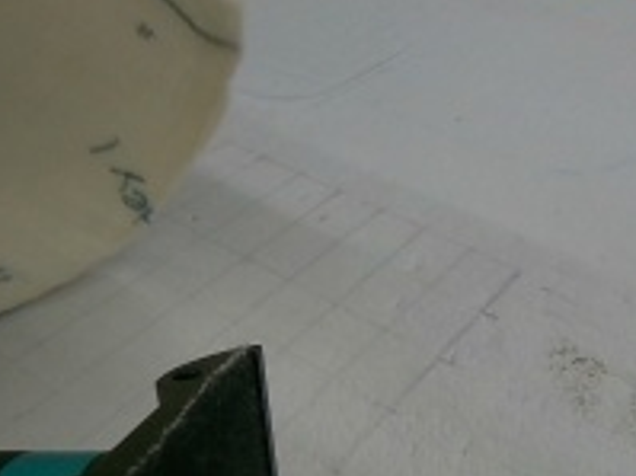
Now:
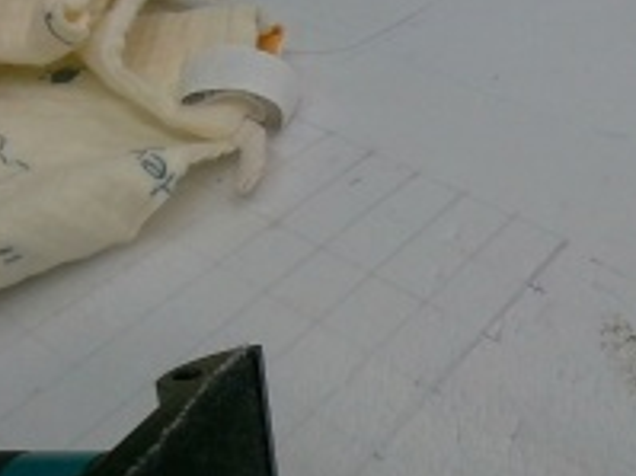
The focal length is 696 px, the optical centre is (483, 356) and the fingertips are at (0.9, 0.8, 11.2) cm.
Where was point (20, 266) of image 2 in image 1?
[12, 287]
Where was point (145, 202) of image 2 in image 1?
[128, 230]
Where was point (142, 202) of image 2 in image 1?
[125, 230]
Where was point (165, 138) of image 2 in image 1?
[148, 171]
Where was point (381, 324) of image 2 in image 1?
[344, 350]
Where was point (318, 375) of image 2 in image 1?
[283, 398]
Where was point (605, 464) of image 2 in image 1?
out of view
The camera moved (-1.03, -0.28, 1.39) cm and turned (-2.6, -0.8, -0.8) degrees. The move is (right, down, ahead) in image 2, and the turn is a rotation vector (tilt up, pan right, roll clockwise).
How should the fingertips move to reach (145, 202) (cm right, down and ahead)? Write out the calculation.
Same point in image 1: (128, 230)
Lens distortion: small, but there's too little parallax to triangulate reliably
Estimated depth ≈ 20.4 cm
Right of the camera = (x - centre x) * depth / focal length = (145 - 483) * 20.4 / 696 = -9.9 cm
Down from the camera = (y - centre y) * depth / focal length = (202 - 356) * 20.4 / 696 = -4.5 cm
From the fingertips = (right, down, depth) - fingertips = (-9.9, -4.5, 20.4) - (0.9, 0.8, 11.2) = (-10.8, -5.3, 9.2) cm
Would closing now pinch that exact spot? no
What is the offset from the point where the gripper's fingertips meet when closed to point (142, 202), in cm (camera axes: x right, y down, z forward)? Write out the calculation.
Same point in image 1: (125, 230)
Lens distortion: small, but there's too little parallax to triangulate reliably
Estimated depth ≈ 20.4 cm
Right of the camera = (x - centre x) * depth / focal length = (142 - 483) * 20.4 / 696 = -10.0 cm
Down from the camera = (y - centre y) * depth / focal length = (202 - 356) * 20.4 / 696 = -4.5 cm
From the fingertips = (right, down, depth) - fingertips = (-10.0, -4.5, 20.4) - (0.9, 0.8, 11.2) = (-10.9, -5.3, 9.2) cm
Would closing now pinch that exact spot? no
